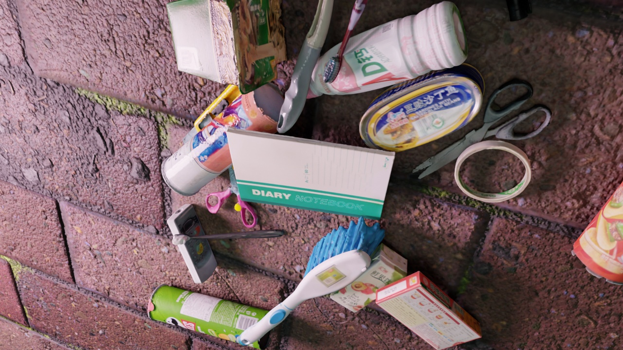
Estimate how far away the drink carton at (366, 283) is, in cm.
67.6
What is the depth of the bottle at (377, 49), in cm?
51.0
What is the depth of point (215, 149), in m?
0.60
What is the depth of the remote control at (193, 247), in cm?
76.8
